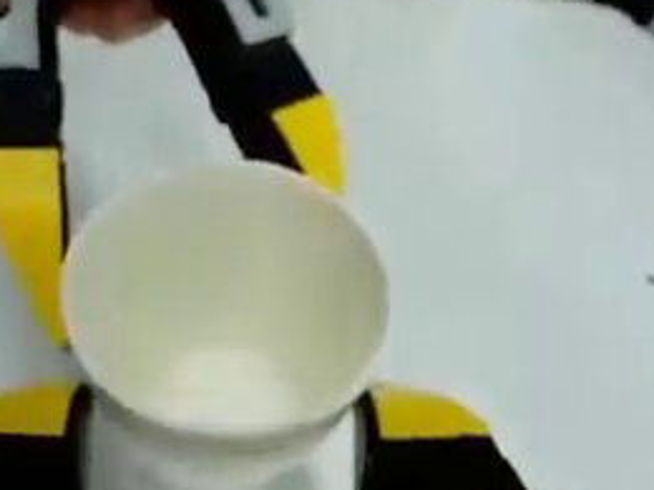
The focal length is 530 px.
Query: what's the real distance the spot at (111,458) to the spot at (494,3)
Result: 734 mm.
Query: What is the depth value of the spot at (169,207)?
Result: 130 mm.
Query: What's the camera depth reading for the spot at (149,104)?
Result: 348 mm.
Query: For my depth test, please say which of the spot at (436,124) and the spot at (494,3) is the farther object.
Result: The spot at (494,3).
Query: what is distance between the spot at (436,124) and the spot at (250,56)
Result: 285 mm.
